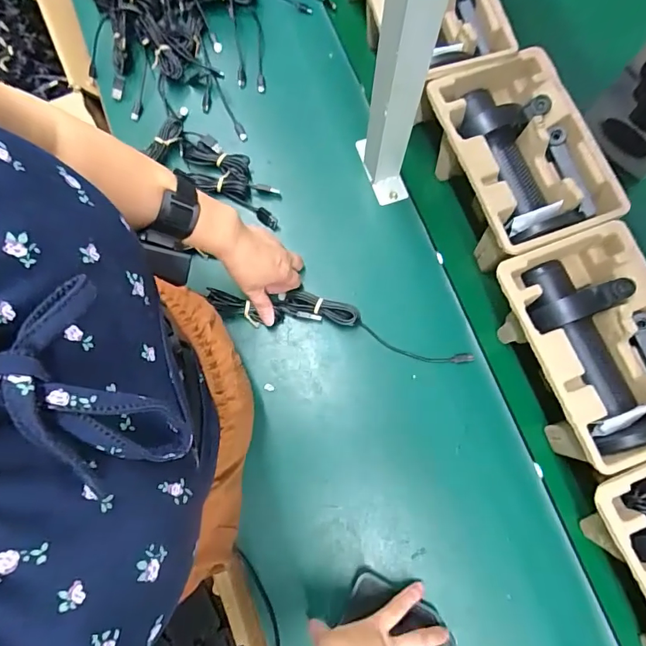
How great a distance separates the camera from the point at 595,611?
19.54 inches

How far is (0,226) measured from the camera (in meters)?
0.172

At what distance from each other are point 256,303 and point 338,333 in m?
0.108

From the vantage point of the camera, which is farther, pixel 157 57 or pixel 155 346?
pixel 157 57

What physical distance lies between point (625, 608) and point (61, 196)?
2.140ft

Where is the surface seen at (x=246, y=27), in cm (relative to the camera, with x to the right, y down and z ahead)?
(-11.2, -43.4, 67.0)

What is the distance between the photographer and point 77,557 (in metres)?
0.162

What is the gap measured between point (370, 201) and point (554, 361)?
0.991ft

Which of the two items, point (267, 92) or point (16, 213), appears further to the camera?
point (267, 92)

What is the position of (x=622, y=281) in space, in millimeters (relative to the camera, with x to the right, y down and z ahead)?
(307, -43, 467)

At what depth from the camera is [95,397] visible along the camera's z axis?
170 millimetres

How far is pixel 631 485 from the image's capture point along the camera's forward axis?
0.426 m

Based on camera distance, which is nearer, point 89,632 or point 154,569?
point 89,632

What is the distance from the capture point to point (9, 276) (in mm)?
172

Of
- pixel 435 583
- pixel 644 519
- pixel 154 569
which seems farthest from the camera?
pixel 435 583

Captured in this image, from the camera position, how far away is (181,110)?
2.048 feet

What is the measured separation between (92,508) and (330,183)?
532mm

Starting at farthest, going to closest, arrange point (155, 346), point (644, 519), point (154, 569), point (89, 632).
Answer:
point (644, 519) → point (155, 346) → point (154, 569) → point (89, 632)

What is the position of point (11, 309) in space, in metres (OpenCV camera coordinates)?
(-0.114, -0.005, 0.168)

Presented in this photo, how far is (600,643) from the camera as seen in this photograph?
19.17 inches

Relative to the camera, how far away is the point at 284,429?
0.544 metres

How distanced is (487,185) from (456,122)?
0.293ft

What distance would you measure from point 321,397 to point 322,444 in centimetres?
5.5
